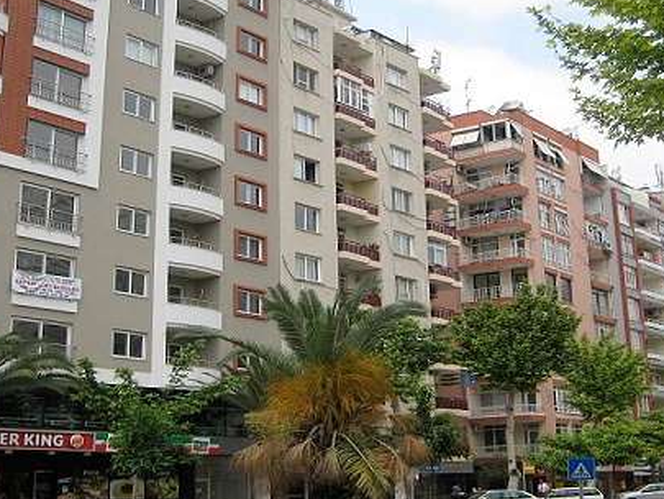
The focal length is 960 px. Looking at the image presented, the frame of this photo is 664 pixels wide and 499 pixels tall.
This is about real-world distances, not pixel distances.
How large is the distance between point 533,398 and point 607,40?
179 feet

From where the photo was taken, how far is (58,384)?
120ft

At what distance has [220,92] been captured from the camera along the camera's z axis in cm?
4800

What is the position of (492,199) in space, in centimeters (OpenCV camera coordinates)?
(1167, -363, 6932)

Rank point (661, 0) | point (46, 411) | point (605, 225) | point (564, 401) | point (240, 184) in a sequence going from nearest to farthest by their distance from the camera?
point (661, 0)
point (46, 411)
point (240, 184)
point (564, 401)
point (605, 225)

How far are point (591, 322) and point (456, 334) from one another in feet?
90.9

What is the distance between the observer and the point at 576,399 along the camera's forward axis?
4388cm

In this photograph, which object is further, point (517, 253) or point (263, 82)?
point (517, 253)

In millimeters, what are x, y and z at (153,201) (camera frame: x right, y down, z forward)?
(-7991, -2170, 43839)

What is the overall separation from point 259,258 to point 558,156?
3370cm

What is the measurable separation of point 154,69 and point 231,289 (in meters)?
10.9

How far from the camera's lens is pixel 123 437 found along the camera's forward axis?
21.1 m

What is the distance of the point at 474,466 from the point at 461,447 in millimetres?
29392

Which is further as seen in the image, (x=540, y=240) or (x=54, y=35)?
(x=540, y=240)

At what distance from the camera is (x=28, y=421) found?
36983 mm

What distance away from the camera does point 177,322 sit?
43.0 m

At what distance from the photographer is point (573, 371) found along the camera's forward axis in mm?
45064

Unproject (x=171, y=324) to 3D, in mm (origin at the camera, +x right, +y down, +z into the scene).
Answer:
(-7028, 3278, 42836)

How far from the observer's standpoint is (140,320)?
1651 inches

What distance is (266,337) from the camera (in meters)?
46.9

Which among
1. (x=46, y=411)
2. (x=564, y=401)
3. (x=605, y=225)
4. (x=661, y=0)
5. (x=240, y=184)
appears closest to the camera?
(x=661, y=0)

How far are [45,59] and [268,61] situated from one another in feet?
43.8

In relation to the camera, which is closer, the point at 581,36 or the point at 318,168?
the point at 581,36
